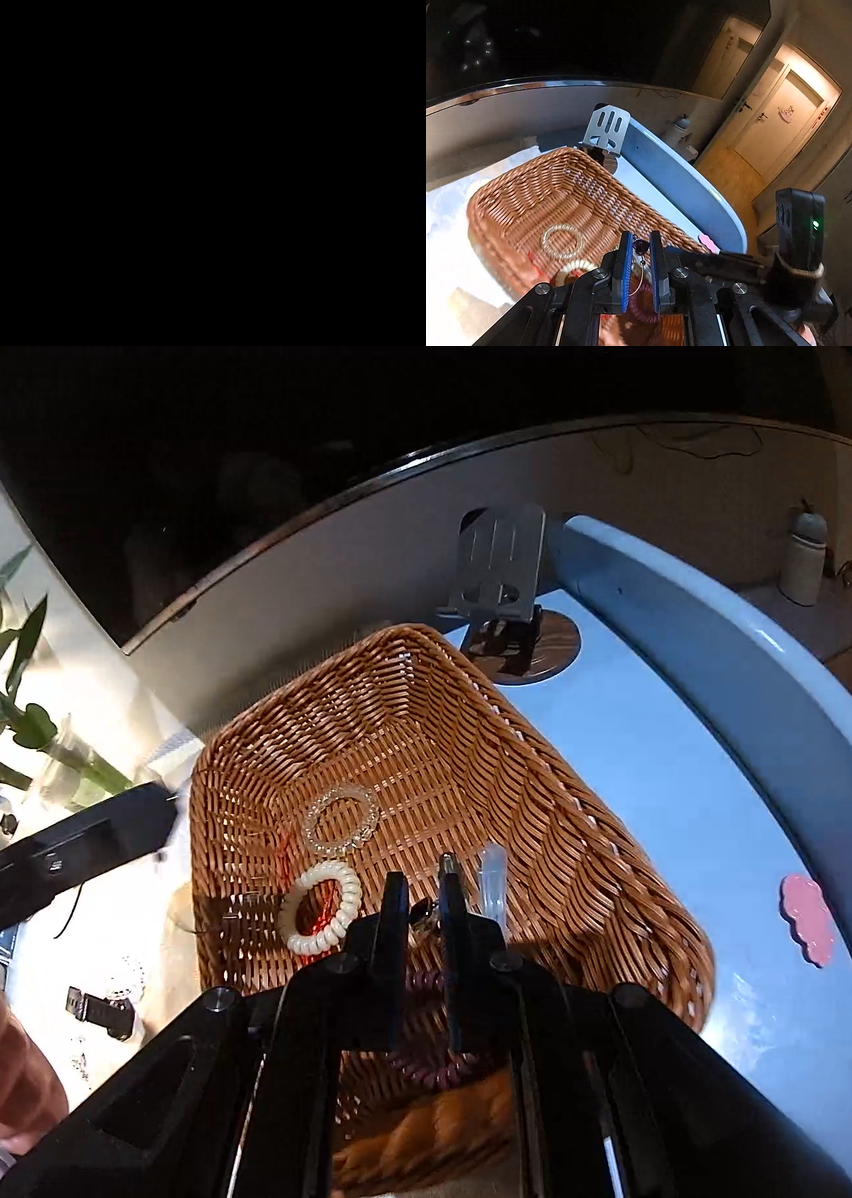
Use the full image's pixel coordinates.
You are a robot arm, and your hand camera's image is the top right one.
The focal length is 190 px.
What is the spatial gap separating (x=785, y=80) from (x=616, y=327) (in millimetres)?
3762

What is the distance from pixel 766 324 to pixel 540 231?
0.249 metres

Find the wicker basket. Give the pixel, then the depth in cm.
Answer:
[573, 192], 28.4 cm

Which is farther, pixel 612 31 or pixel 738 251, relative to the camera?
pixel 738 251

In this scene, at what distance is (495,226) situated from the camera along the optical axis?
17.0 cm

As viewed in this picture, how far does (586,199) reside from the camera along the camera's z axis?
0.921ft

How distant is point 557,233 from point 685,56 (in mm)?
415

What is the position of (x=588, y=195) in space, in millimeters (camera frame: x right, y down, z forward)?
(-77, 33, 279)

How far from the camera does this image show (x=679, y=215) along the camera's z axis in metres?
0.368

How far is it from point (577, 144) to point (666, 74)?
24.2cm

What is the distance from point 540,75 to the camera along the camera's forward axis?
178 millimetres

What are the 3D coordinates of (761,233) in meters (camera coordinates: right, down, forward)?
(1.341, 0.635, 1.662)

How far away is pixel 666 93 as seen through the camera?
0.591 m

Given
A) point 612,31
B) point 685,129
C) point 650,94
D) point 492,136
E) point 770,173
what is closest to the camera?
point 612,31

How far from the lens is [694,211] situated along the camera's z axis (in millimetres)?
361

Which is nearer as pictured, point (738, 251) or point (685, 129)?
point (738, 251)

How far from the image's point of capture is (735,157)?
3.080 meters

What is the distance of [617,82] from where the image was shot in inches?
11.10

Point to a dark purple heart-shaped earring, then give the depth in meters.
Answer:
(640, 247), 0.119 meters
